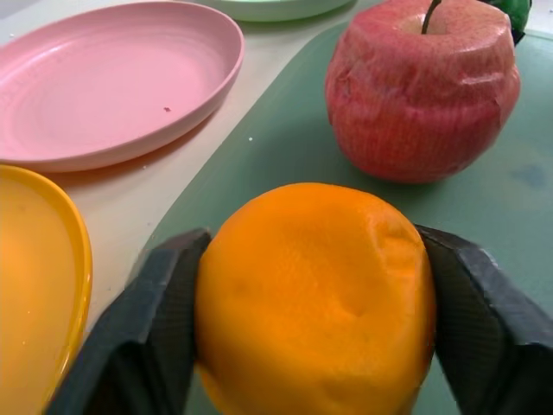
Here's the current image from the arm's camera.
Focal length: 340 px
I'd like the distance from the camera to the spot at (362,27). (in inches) Around 4.9 in
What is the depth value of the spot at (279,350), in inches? Around 2.6 in
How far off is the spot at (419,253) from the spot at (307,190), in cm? Around 3.1 cm
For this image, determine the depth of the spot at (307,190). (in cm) Around 8.8 cm
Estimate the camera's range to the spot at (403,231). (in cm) Around 8.1 cm
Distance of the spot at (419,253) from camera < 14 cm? Yep
